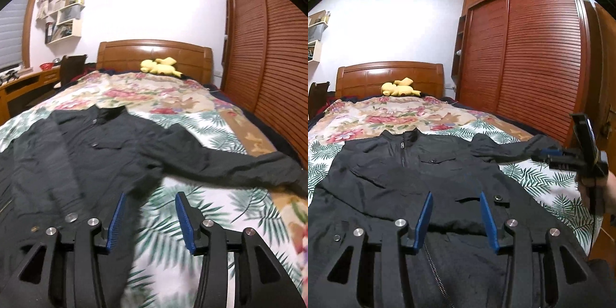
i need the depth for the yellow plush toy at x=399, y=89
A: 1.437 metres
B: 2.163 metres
A: 1.437 metres
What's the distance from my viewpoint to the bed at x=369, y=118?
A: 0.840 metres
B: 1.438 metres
A: 0.840 metres
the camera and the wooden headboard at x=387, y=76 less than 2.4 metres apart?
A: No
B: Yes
B: Yes
